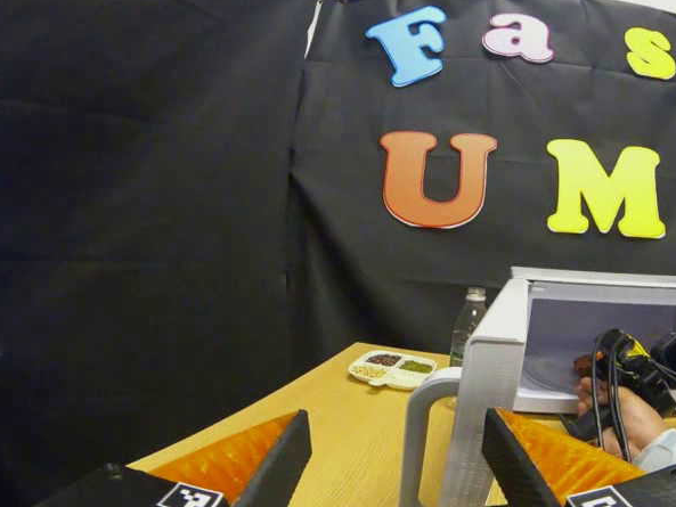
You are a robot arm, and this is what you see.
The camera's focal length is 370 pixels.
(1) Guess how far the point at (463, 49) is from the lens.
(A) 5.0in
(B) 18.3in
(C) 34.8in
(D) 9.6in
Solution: (C) 34.8in
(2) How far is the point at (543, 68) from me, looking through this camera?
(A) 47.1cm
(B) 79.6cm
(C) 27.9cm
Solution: (B) 79.6cm
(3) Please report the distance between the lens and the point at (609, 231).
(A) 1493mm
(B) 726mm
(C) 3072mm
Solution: (B) 726mm
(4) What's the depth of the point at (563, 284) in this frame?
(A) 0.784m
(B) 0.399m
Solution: (B) 0.399m
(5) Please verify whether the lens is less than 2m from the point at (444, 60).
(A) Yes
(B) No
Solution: (A) Yes
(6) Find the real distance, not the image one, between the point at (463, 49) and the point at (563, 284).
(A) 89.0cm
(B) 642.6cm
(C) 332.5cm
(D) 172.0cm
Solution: (A) 89.0cm
